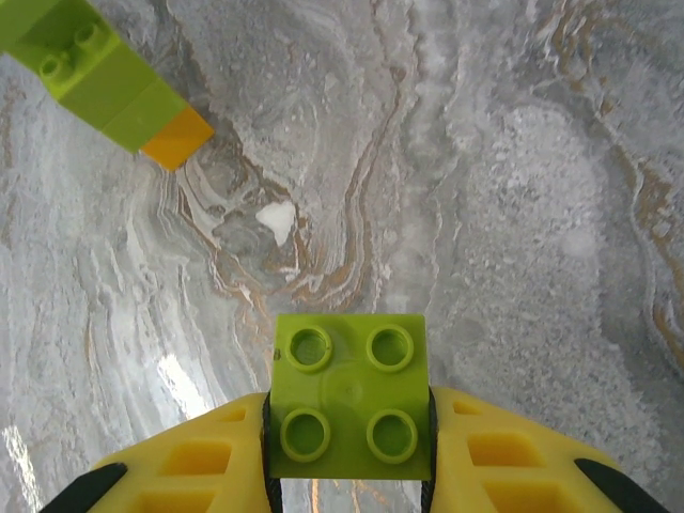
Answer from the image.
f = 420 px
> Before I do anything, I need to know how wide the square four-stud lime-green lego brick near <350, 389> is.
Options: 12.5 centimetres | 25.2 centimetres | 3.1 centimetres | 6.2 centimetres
3.1 centimetres
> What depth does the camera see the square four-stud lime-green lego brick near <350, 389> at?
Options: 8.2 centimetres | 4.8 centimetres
8.2 centimetres
